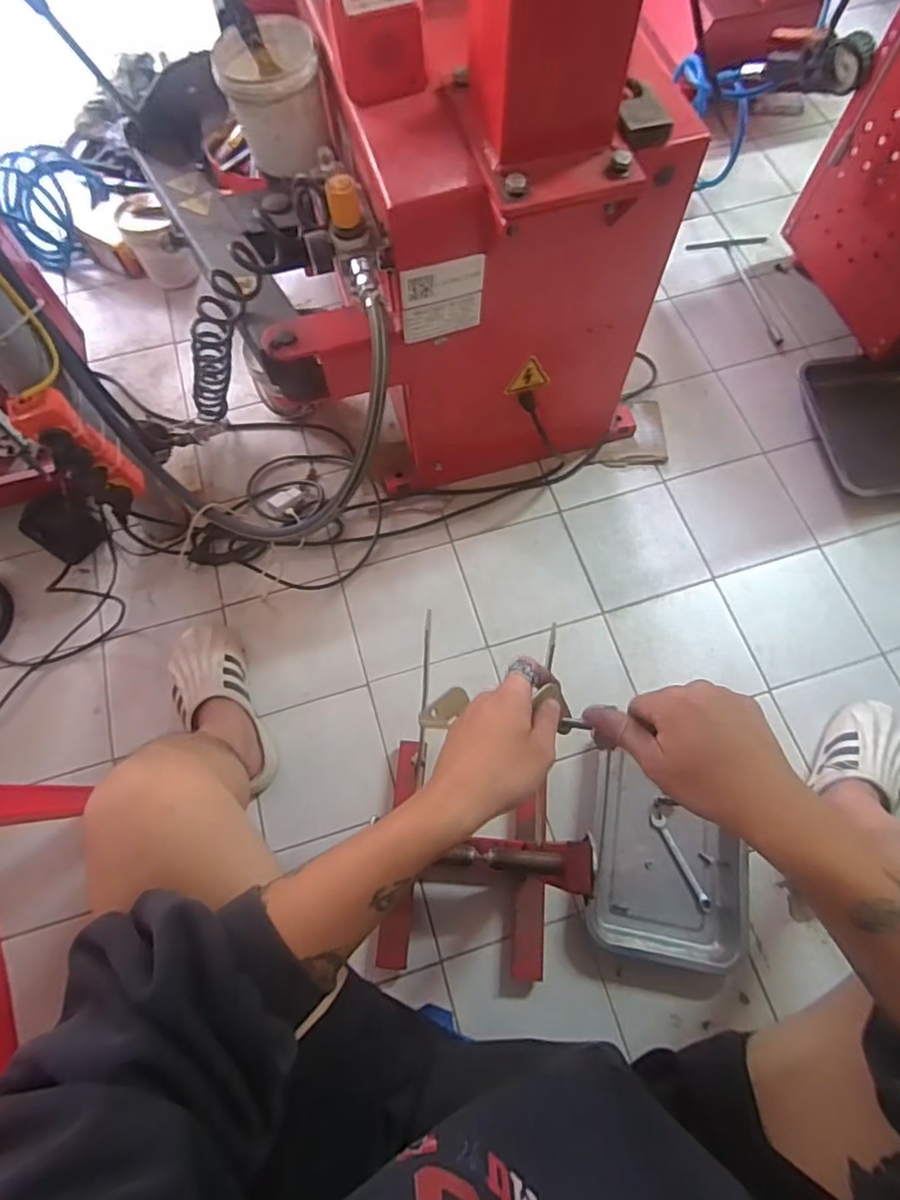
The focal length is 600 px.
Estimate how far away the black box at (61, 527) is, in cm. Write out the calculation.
Opposite edges: (34, 498), (93, 553)
Real size across the line of sight ≈ 14.4 cm
Size in pixels = √((93 − 34)² + (553 − 498)²) = 81 px
Distance from the camera = focal length × real size ÷ size in pixels = 600 × 14.4 ÷ 81 = 106.7 cm
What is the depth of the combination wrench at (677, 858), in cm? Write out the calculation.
Opposite edges: (653, 806), (706, 915)
Real size across the line of sight ≈ 17.2 cm
Size in pixels = √((706 − 653)² + (915 − 806)²) = 121 px
Distance from the camera = focal length × real size ÷ size in pixels = 600 × 17.2 ÷ 121 = 85.3 cm
